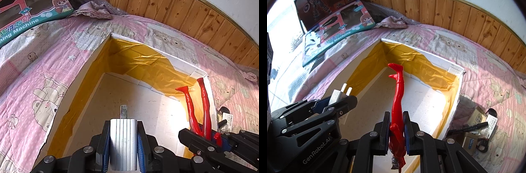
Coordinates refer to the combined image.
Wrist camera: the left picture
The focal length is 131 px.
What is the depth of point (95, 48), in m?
0.383
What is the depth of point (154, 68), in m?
0.275
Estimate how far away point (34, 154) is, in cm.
18.8
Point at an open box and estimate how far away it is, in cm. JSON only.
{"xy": [89, 66], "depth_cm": 20.3}
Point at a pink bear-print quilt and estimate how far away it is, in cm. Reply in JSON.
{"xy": [23, 78], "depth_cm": 27.2}
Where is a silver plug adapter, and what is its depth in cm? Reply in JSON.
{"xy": [123, 144], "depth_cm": 9.6}
